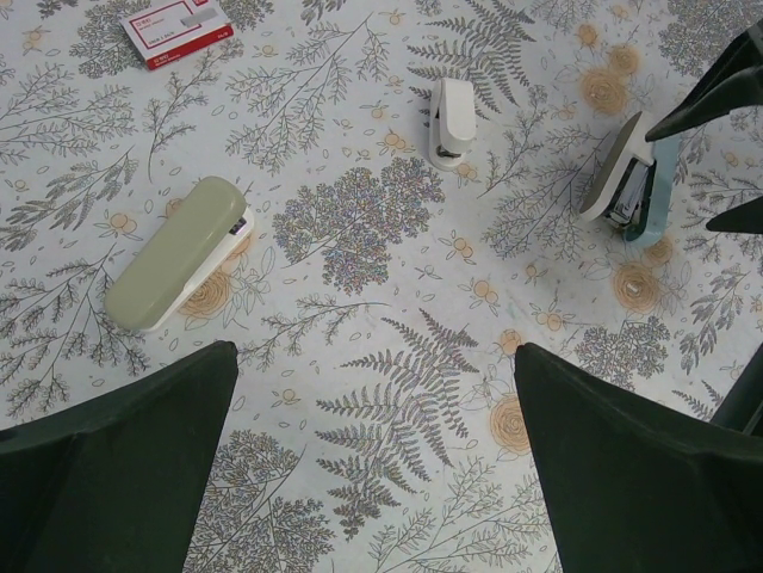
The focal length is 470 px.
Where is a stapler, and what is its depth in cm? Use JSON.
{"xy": [212, 220], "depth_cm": 27.1}
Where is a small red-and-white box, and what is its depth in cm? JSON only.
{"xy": [165, 32], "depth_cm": 33.1}
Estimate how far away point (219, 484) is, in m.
0.289
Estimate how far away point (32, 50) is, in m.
0.325
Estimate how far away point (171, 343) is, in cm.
30.1
